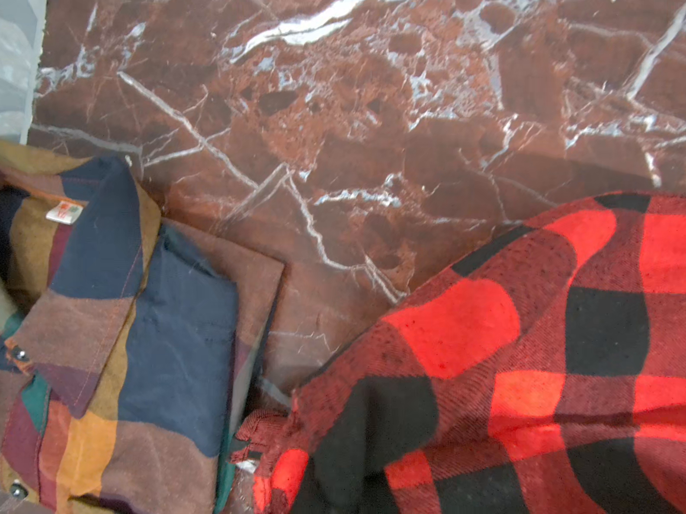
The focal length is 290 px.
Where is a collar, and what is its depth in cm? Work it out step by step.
Pixel: (59, 342)
Edges: (14, 364), (52, 153)
Span in pixels = √((52 − 14)² + (364 − 153)²) = 214 px
Physical span ≈ 13.3 cm
Distance = focal length × physical span ÷ span in pixels = 290 × 13.3 ÷ 214 = 18.0 cm
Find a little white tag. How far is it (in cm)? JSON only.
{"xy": [65, 212], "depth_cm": 20.0}
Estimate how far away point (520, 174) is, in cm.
17.1
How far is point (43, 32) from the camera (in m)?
0.232
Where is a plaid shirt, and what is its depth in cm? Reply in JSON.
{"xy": [558, 383], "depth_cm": 15.0}
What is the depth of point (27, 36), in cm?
28.3
